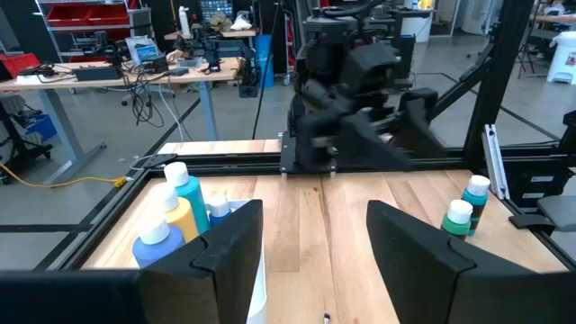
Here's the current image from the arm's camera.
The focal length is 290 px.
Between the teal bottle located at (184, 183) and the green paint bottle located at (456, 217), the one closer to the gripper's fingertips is the teal bottle.
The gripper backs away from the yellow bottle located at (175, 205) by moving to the right.
